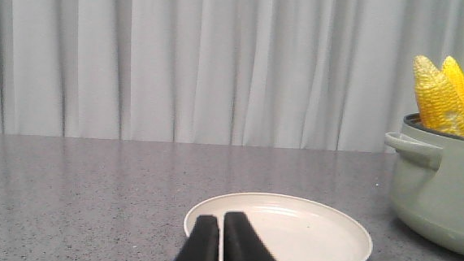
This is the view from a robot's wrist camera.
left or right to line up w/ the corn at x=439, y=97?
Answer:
My answer: right.
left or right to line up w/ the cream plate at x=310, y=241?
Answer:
My answer: right.
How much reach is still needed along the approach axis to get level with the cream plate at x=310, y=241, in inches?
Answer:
10.5 in from the fingertips.
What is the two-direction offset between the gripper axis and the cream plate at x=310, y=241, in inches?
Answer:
Go 4.0 in right and 7.7 in down.
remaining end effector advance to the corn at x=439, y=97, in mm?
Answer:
326 mm.
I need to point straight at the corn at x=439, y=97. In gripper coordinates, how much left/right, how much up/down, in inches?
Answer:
Move 9.7 in right and 2.0 in down.
